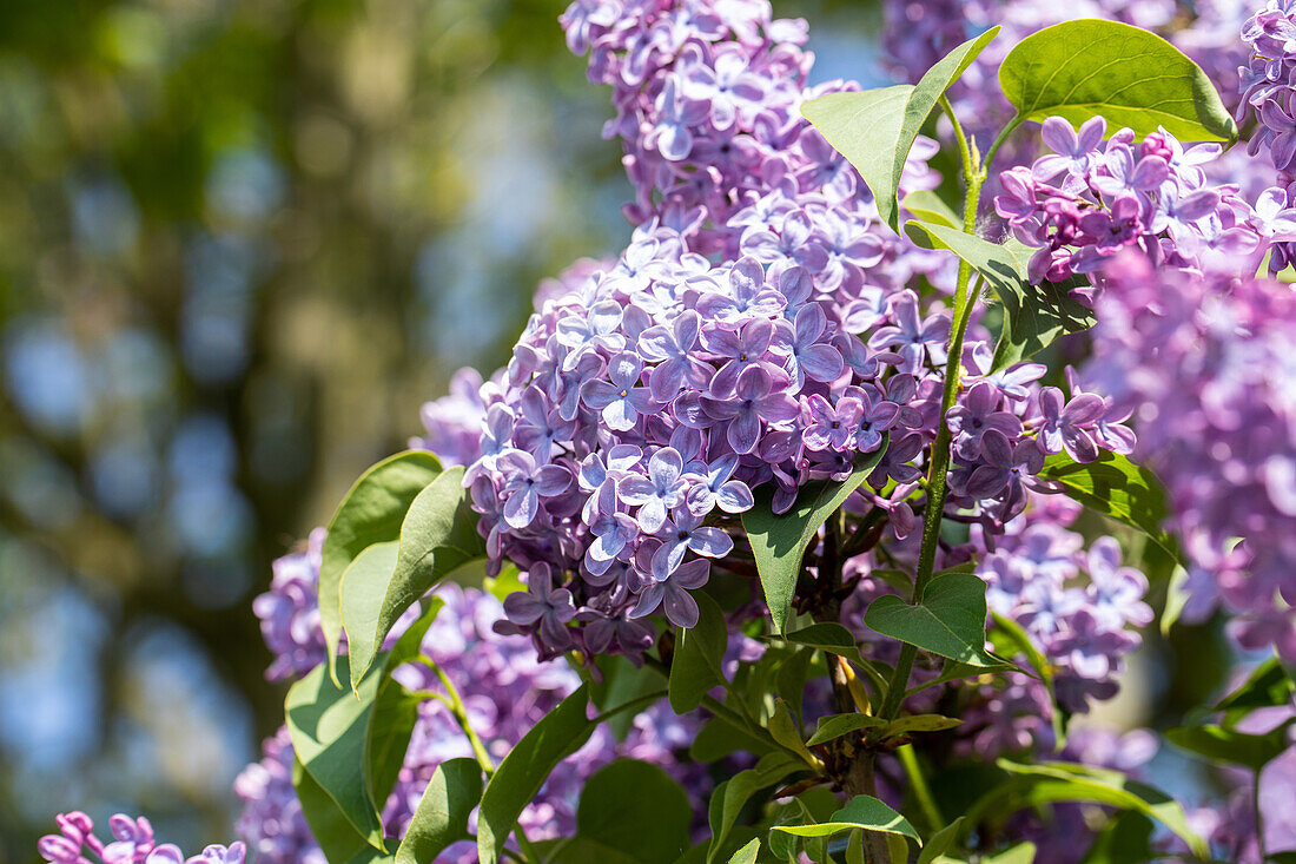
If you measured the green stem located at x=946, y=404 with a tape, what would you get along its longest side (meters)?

0.128 meters.

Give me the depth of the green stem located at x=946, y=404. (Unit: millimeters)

380 millimeters.

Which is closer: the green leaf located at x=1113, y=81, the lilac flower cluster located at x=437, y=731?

The green leaf.

